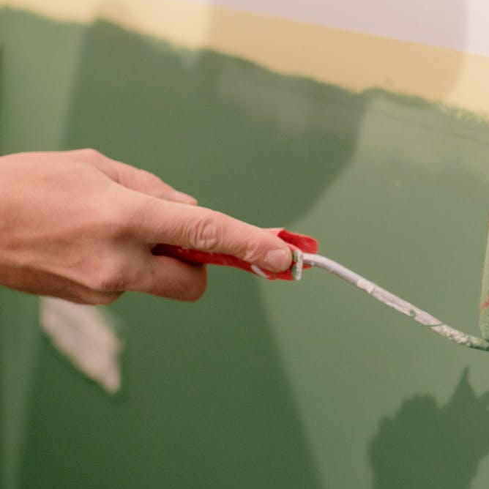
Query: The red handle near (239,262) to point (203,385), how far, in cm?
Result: 20.2 cm.
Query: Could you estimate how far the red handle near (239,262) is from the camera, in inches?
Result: 23.1 in.
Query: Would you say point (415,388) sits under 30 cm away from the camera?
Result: No.
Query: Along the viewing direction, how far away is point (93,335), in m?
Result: 0.862 m.
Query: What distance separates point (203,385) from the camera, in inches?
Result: 30.1 in.
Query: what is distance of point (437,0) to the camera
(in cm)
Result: 59.9 cm.
